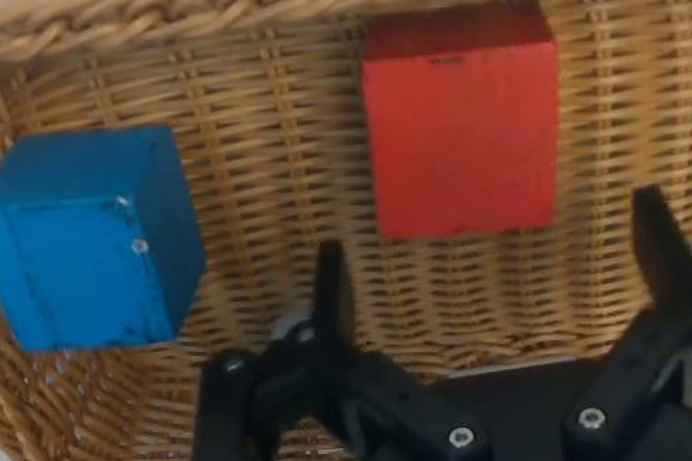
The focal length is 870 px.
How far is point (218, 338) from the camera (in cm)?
33.5
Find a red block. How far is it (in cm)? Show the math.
Position in the image: (460, 117)
Edge pixels: (369, 129), (559, 113)
Span in the image = √((559 - 369)² + (129 - 113)²) = 191 px
Real span ≈ 4.9 cm
Distance = focal length × real span / span in the image = 870 × 4.9 / 191 = 22.3 cm
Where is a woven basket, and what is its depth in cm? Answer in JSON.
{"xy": [267, 82], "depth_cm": 27.3}
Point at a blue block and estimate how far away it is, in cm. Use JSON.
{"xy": [86, 234], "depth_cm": 24.1}
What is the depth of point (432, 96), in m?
0.223
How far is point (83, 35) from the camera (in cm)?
21.1
